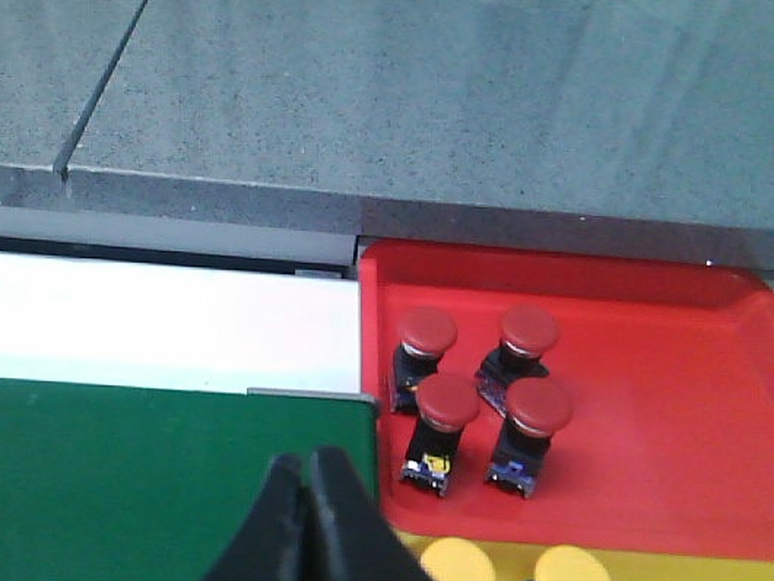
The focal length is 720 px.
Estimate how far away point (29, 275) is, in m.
0.581
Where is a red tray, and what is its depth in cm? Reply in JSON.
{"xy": [662, 463], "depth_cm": 48.5}
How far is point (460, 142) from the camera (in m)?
0.579
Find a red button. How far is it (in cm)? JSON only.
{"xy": [447, 397], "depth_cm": 41.9}
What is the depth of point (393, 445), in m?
0.481
